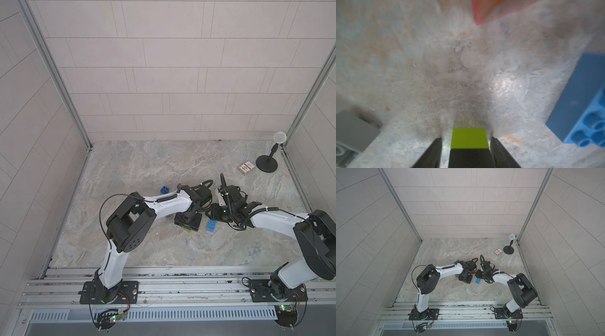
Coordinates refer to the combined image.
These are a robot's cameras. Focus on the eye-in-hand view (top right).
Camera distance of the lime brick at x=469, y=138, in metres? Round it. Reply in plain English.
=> That's 0.08 metres.
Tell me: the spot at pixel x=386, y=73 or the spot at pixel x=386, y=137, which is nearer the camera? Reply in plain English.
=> The spot at pixel x=386, y=73 is nearer.
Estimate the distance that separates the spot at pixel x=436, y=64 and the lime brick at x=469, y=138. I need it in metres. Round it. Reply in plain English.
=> roughly 0.06 metres
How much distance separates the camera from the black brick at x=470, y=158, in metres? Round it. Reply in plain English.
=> I'd say 0.07 metres.
